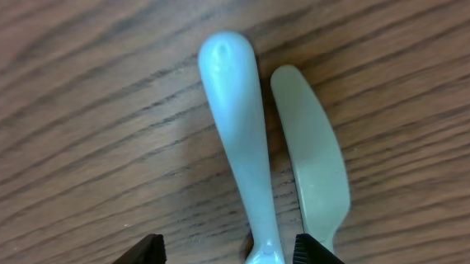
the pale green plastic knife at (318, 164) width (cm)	2.1
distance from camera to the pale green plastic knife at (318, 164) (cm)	11.4
